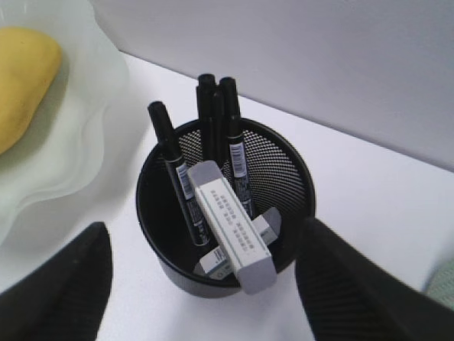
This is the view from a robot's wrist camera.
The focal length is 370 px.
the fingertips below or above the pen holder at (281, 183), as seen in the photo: Below
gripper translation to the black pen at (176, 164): Left: 1 cm, up: 0 cm, forward: 6 cm
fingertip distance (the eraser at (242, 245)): 4 cm
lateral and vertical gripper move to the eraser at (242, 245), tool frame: Right: 2 cm, down: 2 cm
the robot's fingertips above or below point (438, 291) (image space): Above
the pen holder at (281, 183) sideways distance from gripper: Right: 4 cm
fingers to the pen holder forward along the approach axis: 8 cm
